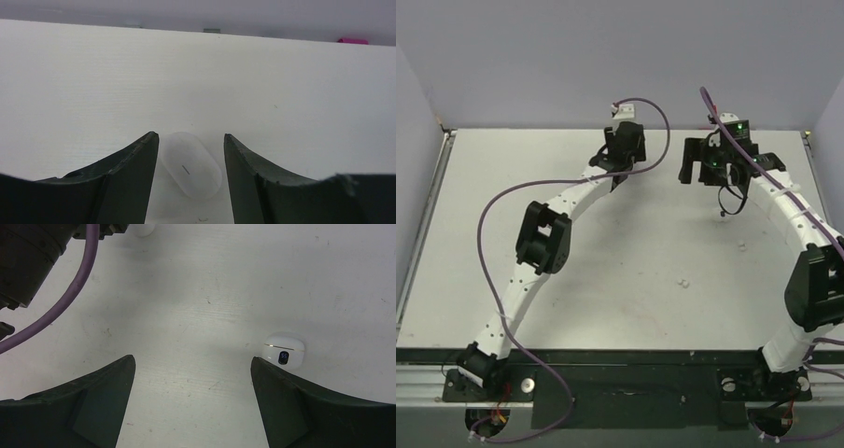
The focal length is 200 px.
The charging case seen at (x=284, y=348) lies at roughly 276 mm from the camera.
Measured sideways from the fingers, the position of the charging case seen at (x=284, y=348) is 123 mm to the right.
